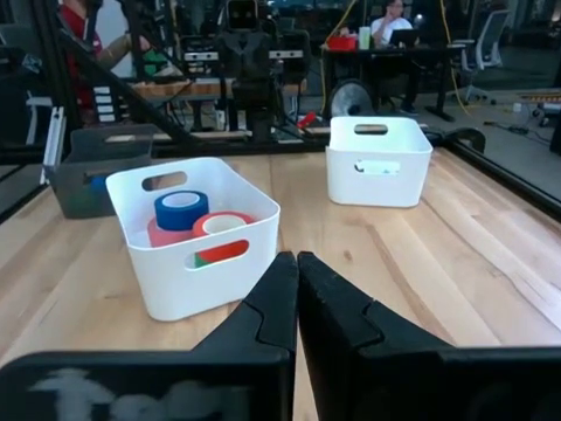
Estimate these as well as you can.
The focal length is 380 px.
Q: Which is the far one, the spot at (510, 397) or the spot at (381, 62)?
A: The spot at (381, 62)
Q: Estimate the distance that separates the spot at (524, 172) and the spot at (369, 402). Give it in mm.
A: Approx. 3422 mm
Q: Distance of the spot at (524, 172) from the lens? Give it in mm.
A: Approx. 2926 mm
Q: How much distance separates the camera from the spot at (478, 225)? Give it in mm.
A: Approx. 480 mm
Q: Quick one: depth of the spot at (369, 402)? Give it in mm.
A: Approx. 54 mm
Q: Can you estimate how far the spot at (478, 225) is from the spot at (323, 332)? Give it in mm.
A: Approx. 468 mm
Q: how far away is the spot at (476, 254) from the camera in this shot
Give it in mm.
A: Approx. 420 mm
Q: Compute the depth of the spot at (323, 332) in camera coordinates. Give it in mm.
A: Approx. 76 mm
